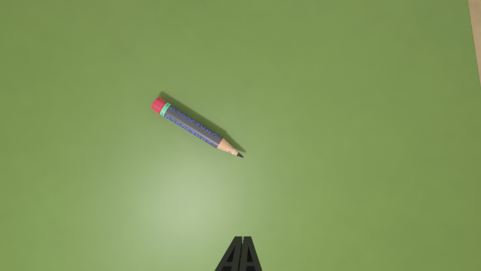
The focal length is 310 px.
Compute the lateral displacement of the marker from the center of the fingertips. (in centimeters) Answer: 8.0 to the left
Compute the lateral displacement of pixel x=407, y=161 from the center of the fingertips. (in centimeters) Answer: 21.2 to the right
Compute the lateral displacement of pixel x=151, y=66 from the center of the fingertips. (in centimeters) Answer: 13.4 to the left
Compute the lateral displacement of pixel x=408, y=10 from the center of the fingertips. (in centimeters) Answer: 19.0 to the right
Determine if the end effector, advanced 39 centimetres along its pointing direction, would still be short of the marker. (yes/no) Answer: no
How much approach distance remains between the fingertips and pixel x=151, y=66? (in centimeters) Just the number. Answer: 27.3
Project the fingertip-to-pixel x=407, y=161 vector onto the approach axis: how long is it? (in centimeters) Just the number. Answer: 27.2
